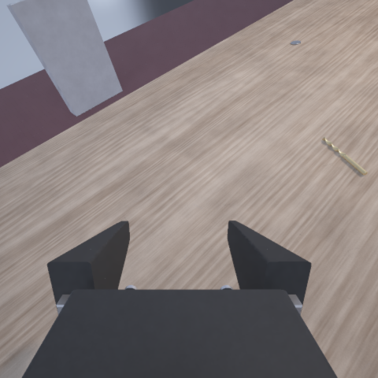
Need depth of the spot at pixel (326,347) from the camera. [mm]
About 167mm.
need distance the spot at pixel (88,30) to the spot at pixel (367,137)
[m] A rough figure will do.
About 2.42m.
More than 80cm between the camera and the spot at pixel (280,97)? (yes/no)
No.
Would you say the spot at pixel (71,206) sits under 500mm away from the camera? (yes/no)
Yes.
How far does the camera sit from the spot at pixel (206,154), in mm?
About 323mm.
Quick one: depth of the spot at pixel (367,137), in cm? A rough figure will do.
About 29cm.
